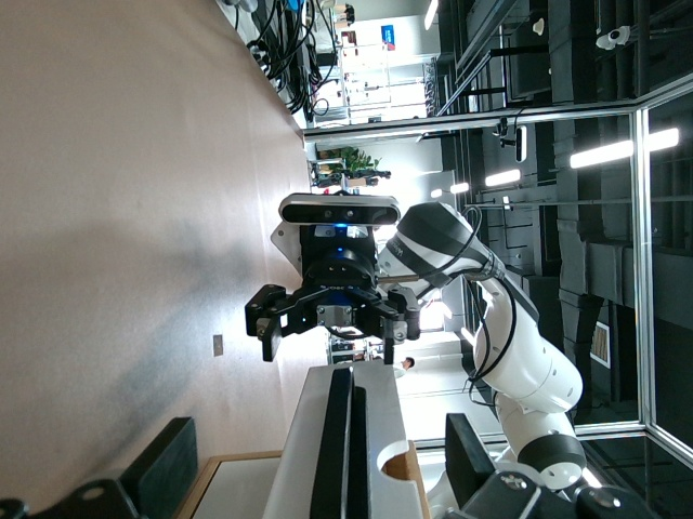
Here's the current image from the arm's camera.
Tell which is farther away: the handle @ (338, 454) or the point at (327, 291).

point at (327, 291)

Tell which is farther away: the point at (401, 314) or the point at (53, 42).

point at (401, 314)

Tell which is farther away: the point at (81, 149) or the point at (334, 462).

point at (81, 149)

Find the depth of the point at (145, 142). (Unit: cm) Leave out the unit.

35.0

For this image, determine the depth of the point at (149, 30). (Unit: cm) Leave out the unit.

37.5

